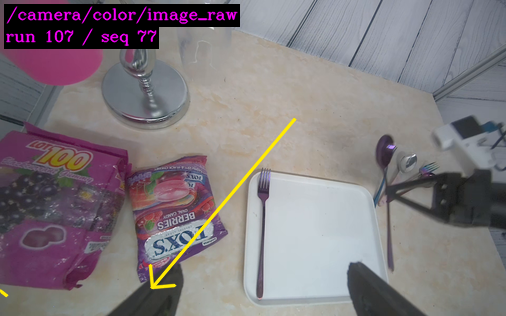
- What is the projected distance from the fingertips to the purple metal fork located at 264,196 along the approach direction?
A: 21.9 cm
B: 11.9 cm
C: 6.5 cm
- A
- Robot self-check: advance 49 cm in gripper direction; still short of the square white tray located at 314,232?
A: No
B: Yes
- A
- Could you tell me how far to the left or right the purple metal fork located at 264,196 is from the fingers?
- 1.3 cm right
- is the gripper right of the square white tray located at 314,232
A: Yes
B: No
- B
